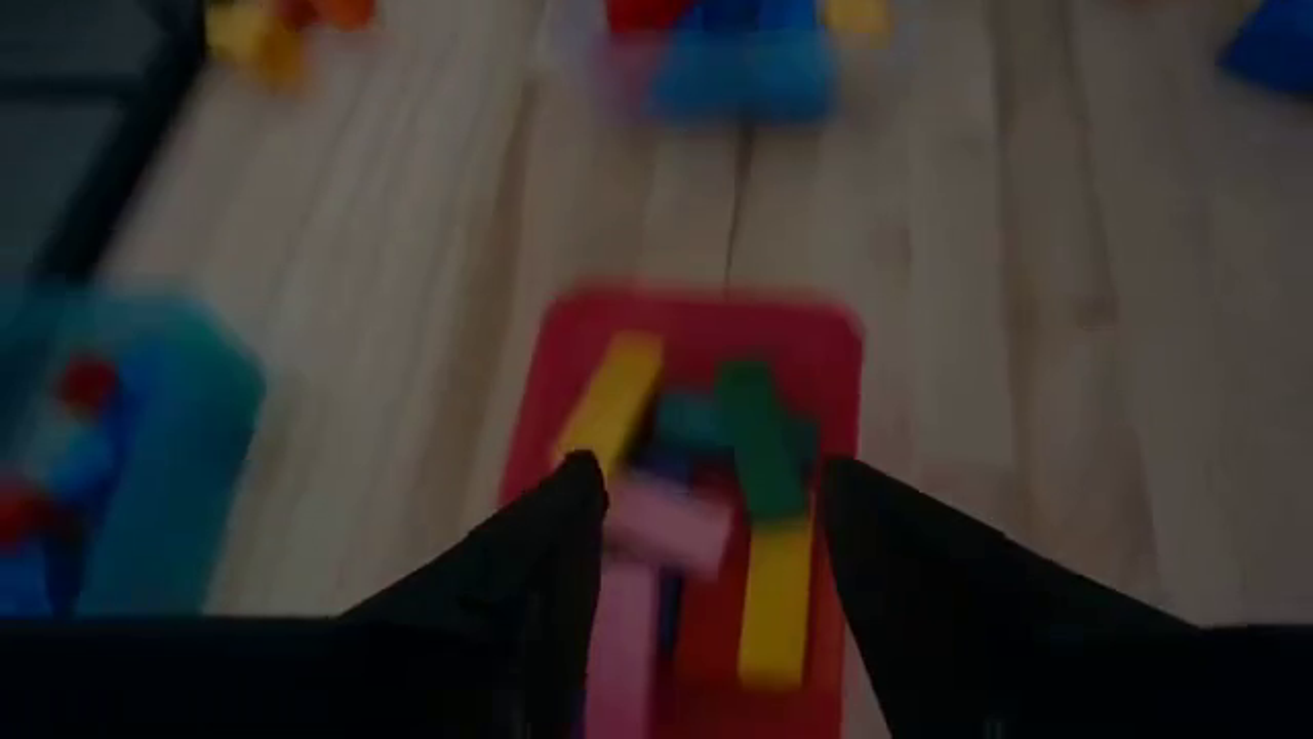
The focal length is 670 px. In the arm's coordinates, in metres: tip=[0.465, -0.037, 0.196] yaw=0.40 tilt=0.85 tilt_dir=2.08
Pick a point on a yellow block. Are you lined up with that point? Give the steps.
Yellow block: at (772, 639)
Spot straight below the gripper: (747, 630)
Offset right in the image ≈ 0.009 m
Offset up in the image ≈ -0.004 m
Image right, in the arm's axes = (cos(yaw), sin(yaw)) = (cos(0.40), sin(0.40)) = (0.921, 0.389)
Image up, in the arm's axes = (-sin(yaw), cos(yaw)) = (-0.389, 0.921)
Move = offset right × image right + offset up × image up = 0.009 × (0.921, 0.389) + (-0.004) × (-0.389, 0.921) = (0.010, 0.000) m
Target = tip + move = (0.465, -0.037) + (0.010, 0.000) = (0.475, -0.037) m
Distance to move = √(0.010² + 0.000²) = 0.010 m
Lined up (within 0.02 m)? 0.010 < 0.02, so yes
